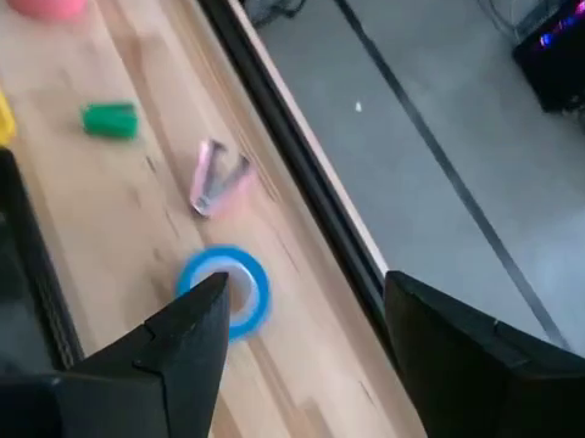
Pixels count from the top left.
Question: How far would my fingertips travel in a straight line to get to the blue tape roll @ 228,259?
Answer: Roughly 15.9 centimetres.

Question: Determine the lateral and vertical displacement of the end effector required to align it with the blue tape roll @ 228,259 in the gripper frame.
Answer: 4.1 centimetres left, then 6.1 centimetres down.

